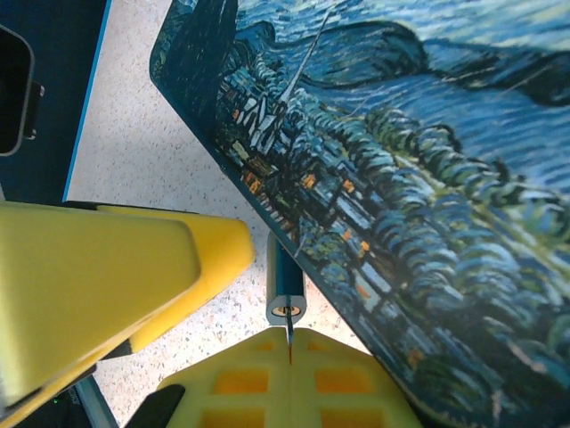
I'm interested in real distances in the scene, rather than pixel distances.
- Euclidean point x=96, y=297–point x=427, y=286: 5.8cm
- point x=342, y=220 distance to camera: 6.7cm
- distance from point x=69, y=87 to point x=90, y=350: 66.8cm
- point x=69, y=87 depth estimate: 58.6cm
- direct distance point x=342, y=220–point x=152, y=347: 25.5cm
